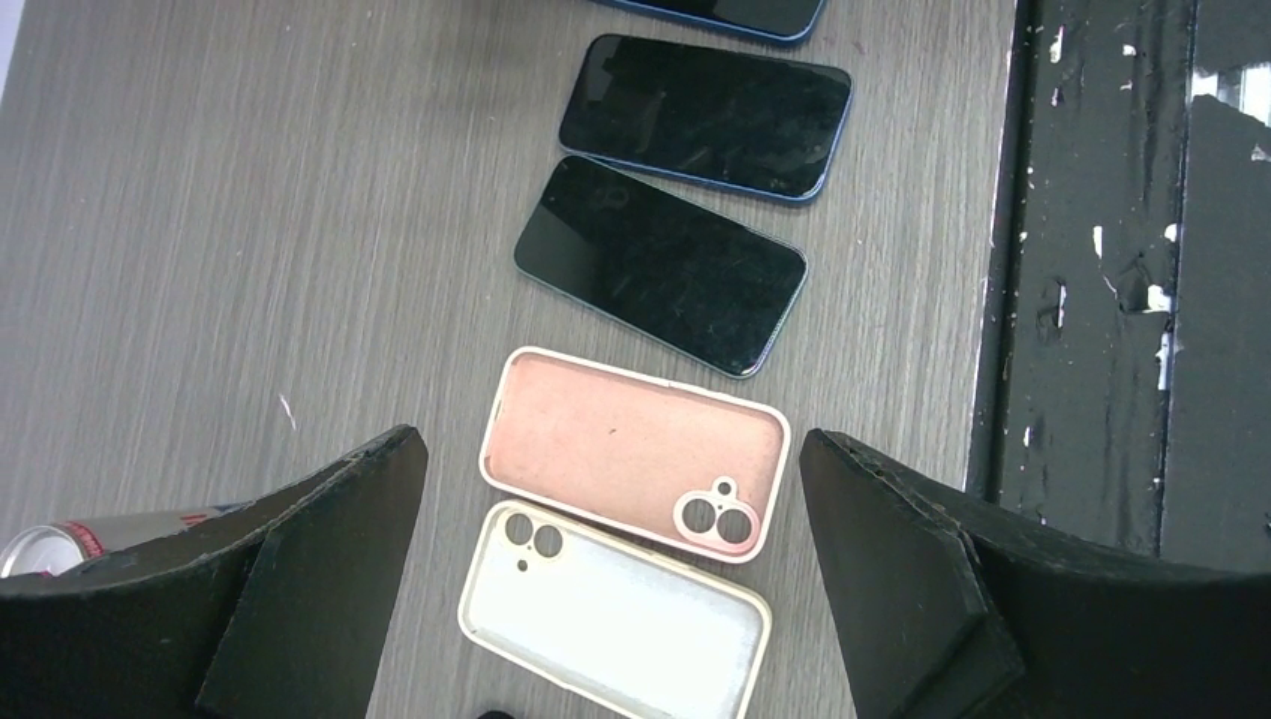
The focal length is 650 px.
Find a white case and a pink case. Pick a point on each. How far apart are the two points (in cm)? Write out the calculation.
White case: pixel (615, 620), depth ≈ 31.8 cm
Pink case: pixel (646, 453), depth ≈ 32.5 cm
Offset across the image ≈ 8.3 cm
Depth offset = 32.5 − 31.8 = 0.7 cm
Distance = √(offset across the image² + depth offset²) = √(8.3² + 0.7²) = 8.3 cm
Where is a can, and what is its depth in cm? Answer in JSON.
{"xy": [59, 545], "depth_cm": 25.3}
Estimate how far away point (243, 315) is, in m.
0.410
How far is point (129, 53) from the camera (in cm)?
46.8
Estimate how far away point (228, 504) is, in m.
0.396
